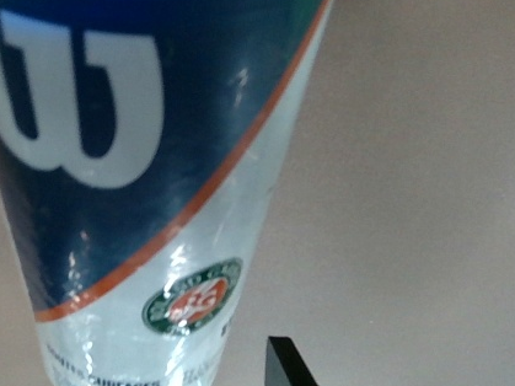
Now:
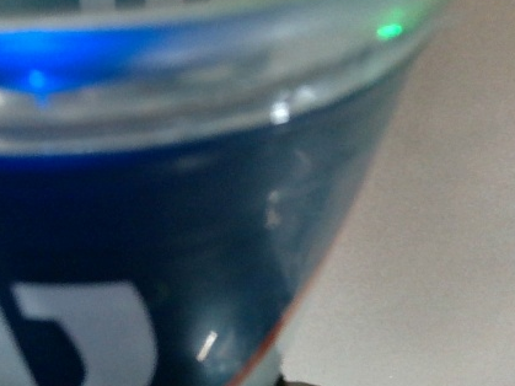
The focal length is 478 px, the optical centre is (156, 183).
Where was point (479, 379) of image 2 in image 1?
[451, 330]
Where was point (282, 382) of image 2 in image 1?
on the gripper
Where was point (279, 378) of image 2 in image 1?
on the gripper
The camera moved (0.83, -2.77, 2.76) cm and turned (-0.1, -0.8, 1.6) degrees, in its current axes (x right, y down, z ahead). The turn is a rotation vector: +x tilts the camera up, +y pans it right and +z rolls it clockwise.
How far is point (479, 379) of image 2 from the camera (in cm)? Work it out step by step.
In image 1: (451, 330)
Lens distortion: small
Without the rotation = (451, 330) rotated by (0.1, 0.8, -1.6) degrees = (464, 322)
Shift in y = 322 - 379 = -57 px
Pixels from centre = 322 - 183 = 139 px
Depth = (focal length * move down - pixels from centre * move ahead) / shift = (478 * (-2.77) - 139 * 2.76) / (-57) = (-1324.06 - 383.64) / (-57) = -1707.7 / (-57) = 30.0 cm
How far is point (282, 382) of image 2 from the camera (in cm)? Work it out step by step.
In image 1: it moves with the camera, so can't triangulate
Depth ≈ 12.1 cm
